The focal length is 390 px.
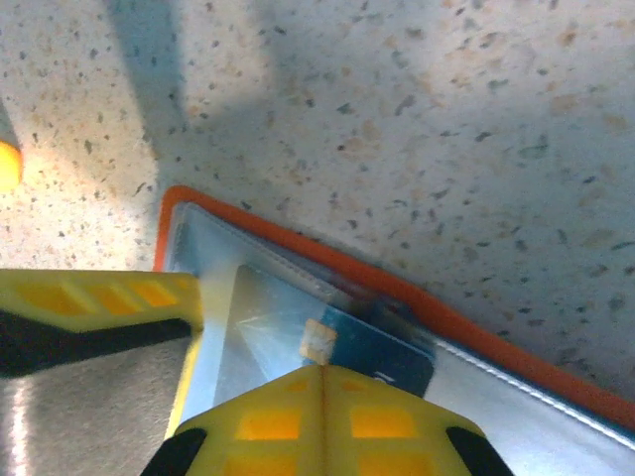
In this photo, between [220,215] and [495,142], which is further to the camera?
[220,215]

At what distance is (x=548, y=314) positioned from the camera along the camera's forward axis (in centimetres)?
8.2

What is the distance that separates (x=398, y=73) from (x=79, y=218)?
12.1 cm

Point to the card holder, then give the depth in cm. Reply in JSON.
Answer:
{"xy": [328, 263], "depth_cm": 10.0}

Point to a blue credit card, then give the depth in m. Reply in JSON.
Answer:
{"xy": [397, 355], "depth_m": 0.090}

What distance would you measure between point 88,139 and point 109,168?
0.012m

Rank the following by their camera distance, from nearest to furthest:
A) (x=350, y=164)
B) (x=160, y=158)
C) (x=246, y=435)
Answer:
1. (x=246, y=435)
2. (x=350, y=164)
3. (x=160, y=158)

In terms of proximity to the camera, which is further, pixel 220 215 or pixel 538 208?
pixel 220 215

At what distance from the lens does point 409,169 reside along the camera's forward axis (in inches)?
3.39

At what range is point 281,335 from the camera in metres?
0.104

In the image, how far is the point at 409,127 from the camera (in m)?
0.084

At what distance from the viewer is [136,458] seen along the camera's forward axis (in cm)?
8.0

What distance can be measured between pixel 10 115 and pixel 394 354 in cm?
15.7

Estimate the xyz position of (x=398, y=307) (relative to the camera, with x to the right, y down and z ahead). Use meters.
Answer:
(0.019, 0.016, 0.093)

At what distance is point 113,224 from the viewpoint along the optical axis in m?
0.132

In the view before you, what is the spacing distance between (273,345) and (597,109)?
0.294ft

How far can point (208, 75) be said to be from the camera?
101 mm

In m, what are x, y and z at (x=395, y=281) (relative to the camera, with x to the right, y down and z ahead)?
(0.018, 0.009, 0.093)

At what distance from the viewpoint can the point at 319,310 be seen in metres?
0.098
